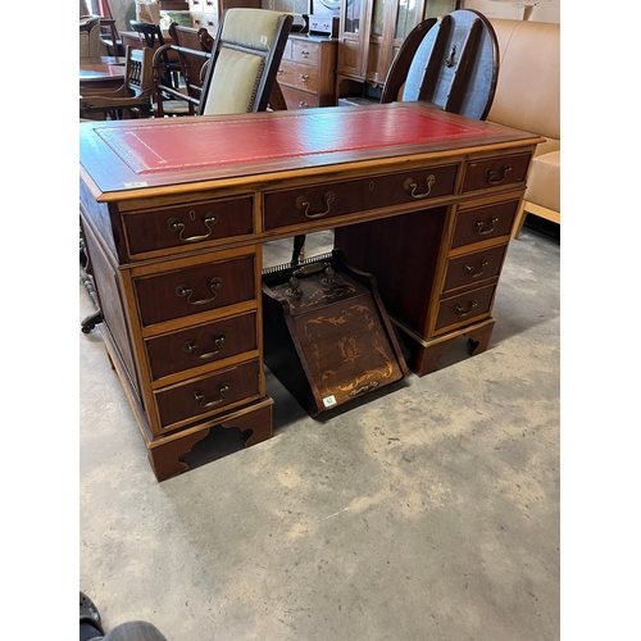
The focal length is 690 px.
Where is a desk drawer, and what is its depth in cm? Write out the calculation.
Position in the image: (357, 195)
Edges: (264, 213), (454, 177)
Size in pixels = √((454 − 264)² + (213 − 177)²) = 193 px
True size ≈ 48.4 cm
Distance = focal length × true size / size in pixels = 690 × 48.4 / 193 = 173.0 cm
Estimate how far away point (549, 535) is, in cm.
175.2
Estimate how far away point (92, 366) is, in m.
2.23
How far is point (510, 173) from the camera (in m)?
2.03
